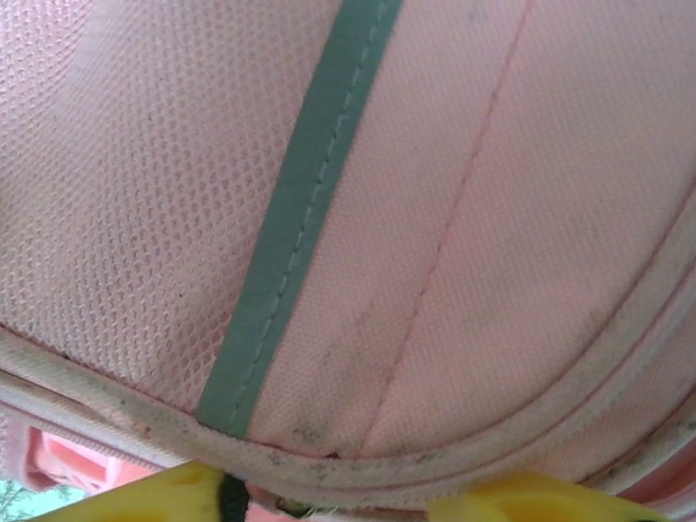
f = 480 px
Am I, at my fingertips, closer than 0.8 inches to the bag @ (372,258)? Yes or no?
no
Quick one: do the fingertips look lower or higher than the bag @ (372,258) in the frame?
lower
